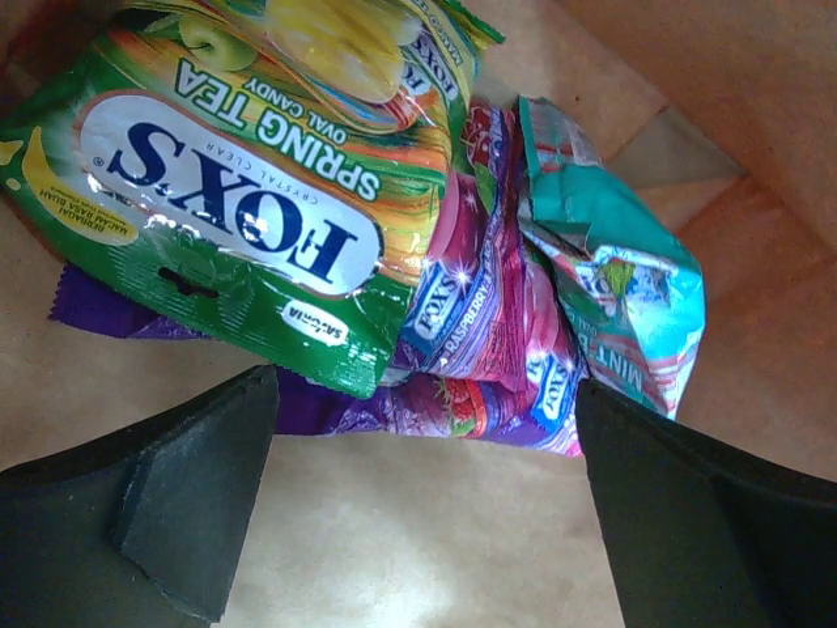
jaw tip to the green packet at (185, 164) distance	0.10 m
